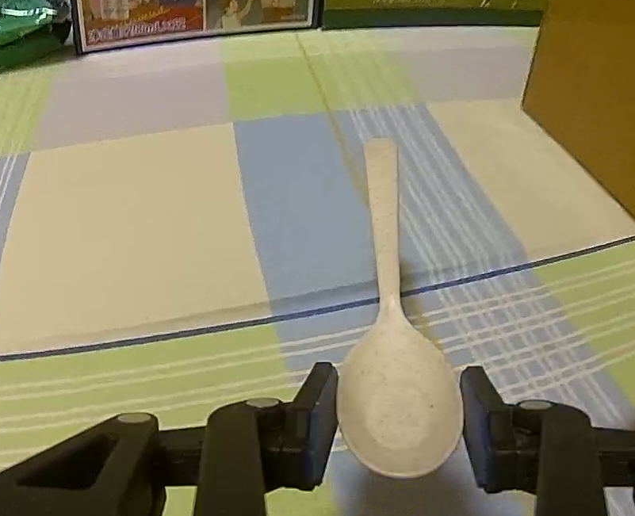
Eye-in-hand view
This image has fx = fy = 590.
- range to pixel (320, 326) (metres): 0.282
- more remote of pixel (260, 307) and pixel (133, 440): pixel (260, 307)
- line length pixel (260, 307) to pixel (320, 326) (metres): 0.031
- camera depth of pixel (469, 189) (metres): 0.362
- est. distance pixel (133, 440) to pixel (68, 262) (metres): 0.236
